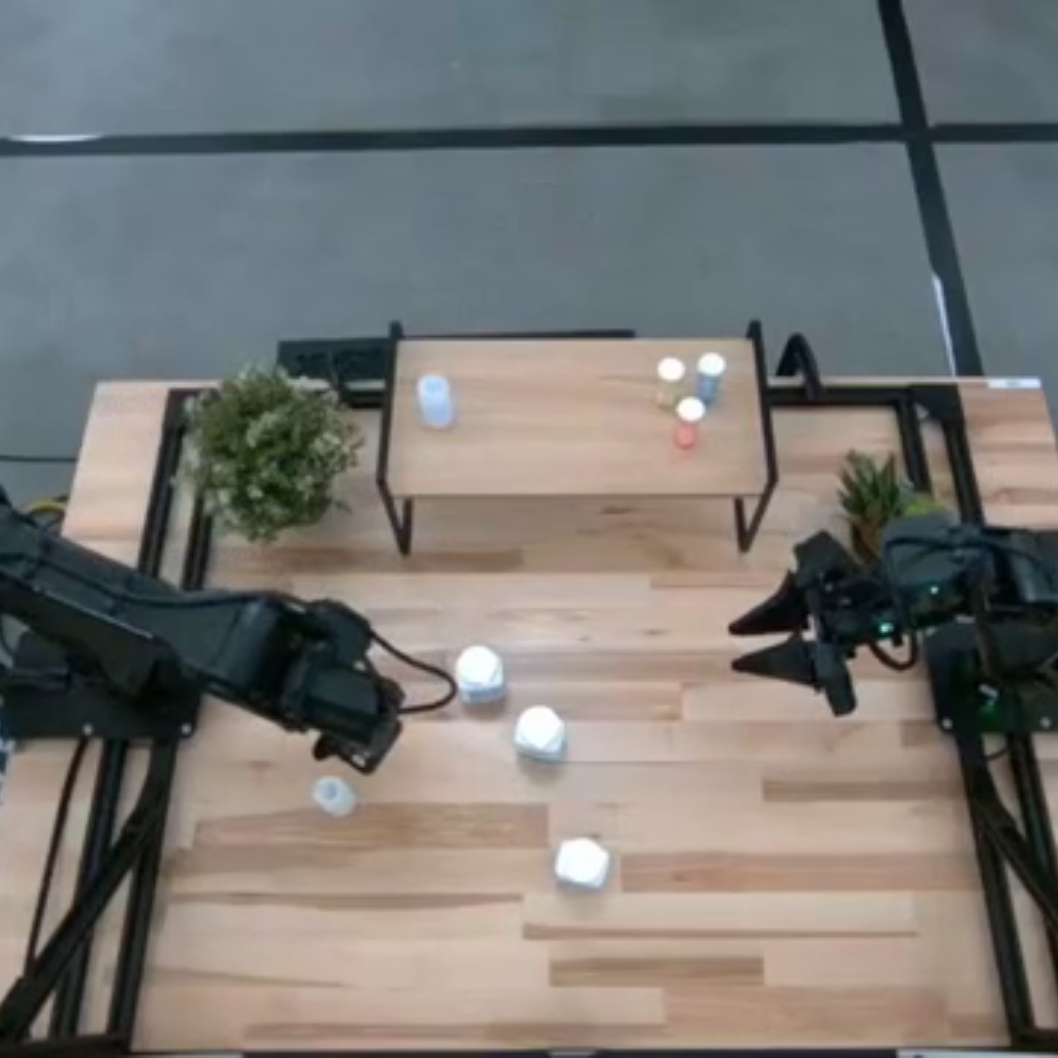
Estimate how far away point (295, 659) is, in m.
0.72
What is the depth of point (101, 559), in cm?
66.2
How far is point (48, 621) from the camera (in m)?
0.80
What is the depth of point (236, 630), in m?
0.67
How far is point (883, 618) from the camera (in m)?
0.79
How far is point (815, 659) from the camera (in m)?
0.76
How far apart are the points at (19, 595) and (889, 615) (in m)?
0.72
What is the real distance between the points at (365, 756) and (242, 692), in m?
0.17
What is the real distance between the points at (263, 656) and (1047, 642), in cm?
70.8
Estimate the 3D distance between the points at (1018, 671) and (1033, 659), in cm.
2.5
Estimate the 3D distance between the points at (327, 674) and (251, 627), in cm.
7.4
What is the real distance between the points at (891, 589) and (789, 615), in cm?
11.0
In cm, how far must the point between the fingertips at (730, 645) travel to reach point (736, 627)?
2.5
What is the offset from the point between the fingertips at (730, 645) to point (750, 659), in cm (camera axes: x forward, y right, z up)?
-3.8, 1.1, -0.8
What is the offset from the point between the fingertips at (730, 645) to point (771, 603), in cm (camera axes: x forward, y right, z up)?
0.4, 3.9, 3.7
